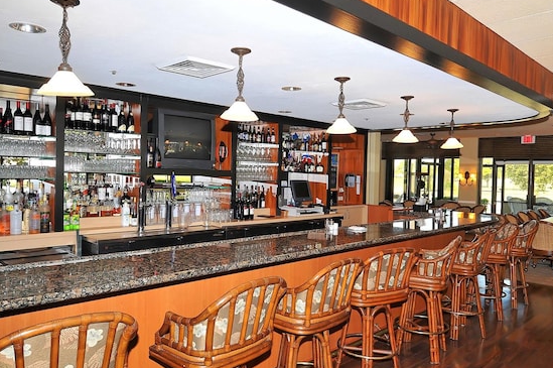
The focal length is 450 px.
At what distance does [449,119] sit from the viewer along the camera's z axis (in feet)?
23.1

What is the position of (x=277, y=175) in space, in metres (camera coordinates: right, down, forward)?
(0.01, -0.13, 7.10)

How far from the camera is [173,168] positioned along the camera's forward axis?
18.5 feet

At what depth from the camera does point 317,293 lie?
8.53 feet

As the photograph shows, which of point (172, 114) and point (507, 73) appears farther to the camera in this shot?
point (172, 114)

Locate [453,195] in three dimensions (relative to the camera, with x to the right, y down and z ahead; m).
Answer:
(5.62, 0.35, 14.44)

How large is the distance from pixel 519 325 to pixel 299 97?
3423mm

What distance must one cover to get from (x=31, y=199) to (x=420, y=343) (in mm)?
4100

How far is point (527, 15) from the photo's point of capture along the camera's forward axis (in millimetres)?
3353

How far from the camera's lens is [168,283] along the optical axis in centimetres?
247

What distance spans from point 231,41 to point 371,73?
4.60 feet

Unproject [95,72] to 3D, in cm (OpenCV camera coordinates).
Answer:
(-166, -103, 413)

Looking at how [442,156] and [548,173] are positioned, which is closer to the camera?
[548,173]

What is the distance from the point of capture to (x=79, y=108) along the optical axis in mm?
4939

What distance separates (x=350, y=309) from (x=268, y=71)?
2200 mm

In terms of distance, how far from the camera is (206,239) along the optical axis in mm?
5404

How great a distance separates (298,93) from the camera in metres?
5.00

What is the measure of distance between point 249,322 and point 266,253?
0.83m

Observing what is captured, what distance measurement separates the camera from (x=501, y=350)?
13.4ft

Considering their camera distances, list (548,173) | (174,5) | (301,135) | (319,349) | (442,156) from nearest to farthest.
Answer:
1. (174,5)
2. (319,349)
3. (301,135)
4. (548,173)
5. (442,156)

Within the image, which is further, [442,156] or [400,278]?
[442,156]

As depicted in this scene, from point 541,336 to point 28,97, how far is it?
570 cm

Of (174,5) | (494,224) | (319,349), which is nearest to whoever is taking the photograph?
(174,5)
